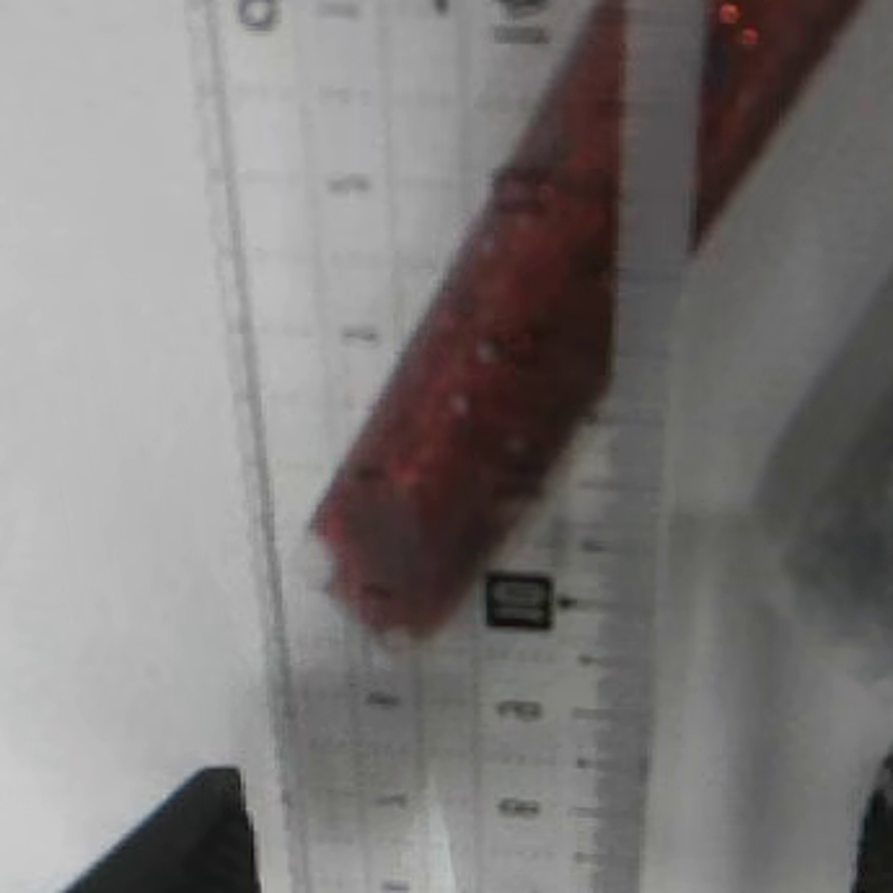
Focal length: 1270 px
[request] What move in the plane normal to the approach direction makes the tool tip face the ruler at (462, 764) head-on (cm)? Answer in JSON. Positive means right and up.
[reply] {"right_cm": -0.7, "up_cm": 1.4}
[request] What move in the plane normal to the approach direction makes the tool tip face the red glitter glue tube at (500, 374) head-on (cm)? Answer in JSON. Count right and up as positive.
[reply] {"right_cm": -0.3, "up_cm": 4.8}
